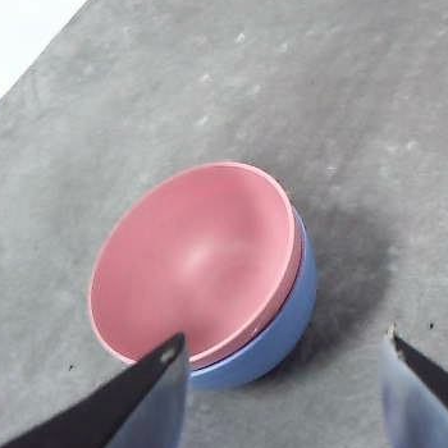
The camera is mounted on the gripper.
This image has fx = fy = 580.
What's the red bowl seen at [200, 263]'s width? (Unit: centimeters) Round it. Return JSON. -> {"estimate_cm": 15}
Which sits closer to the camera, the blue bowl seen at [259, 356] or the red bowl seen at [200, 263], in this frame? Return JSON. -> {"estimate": "blue bowl"}
